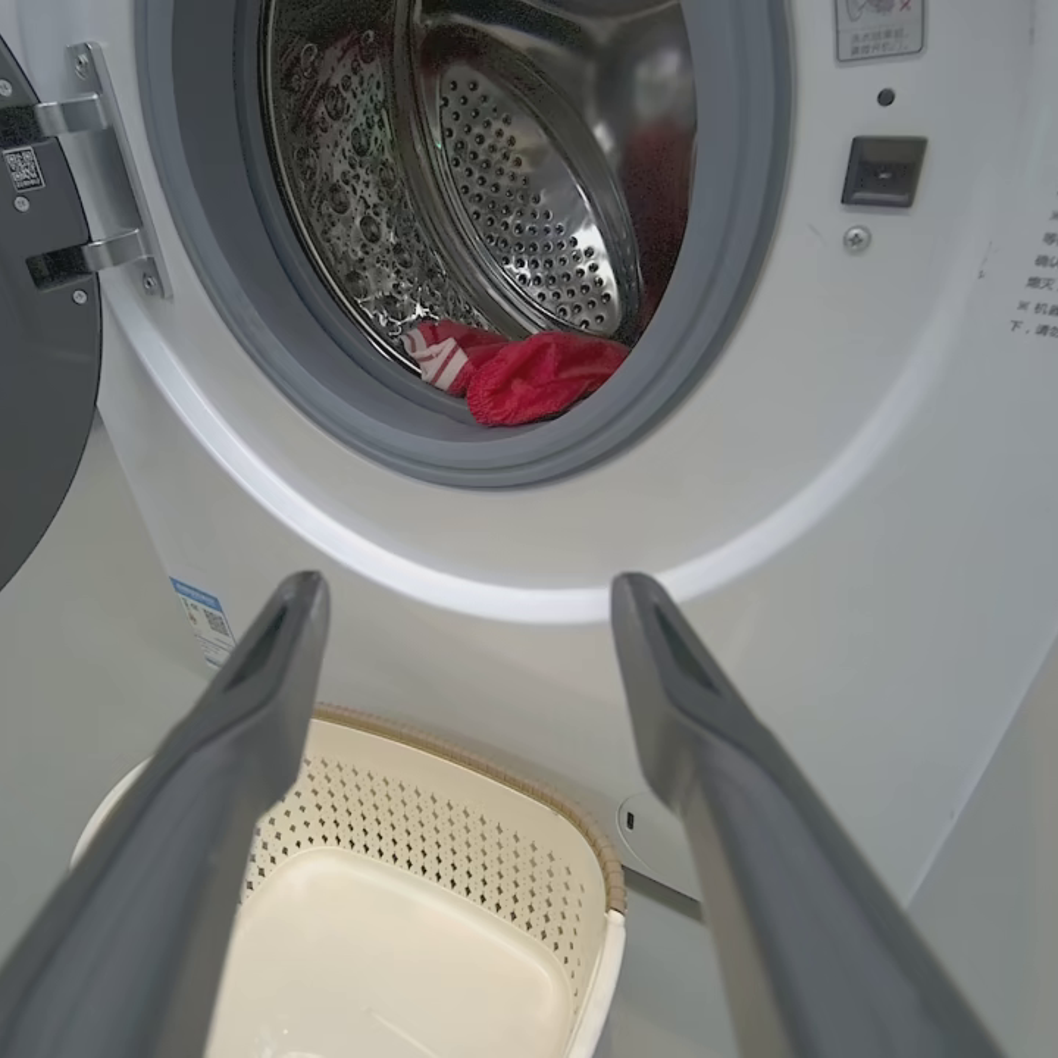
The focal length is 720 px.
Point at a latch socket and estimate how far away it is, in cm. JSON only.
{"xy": [880, 171], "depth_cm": 22.1}
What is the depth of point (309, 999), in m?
0.463
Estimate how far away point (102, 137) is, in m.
0.390
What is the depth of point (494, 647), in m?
0.430
